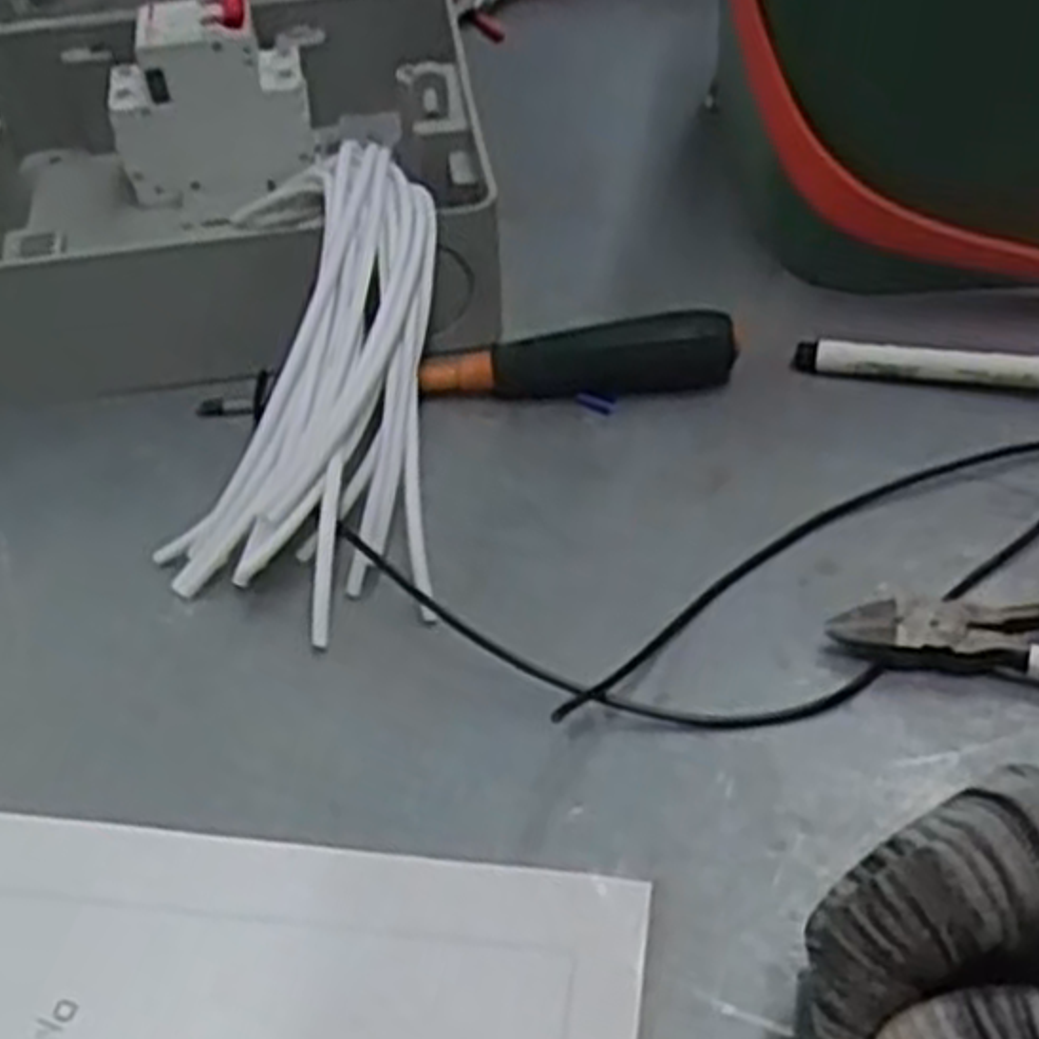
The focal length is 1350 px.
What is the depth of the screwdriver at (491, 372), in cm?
48.1
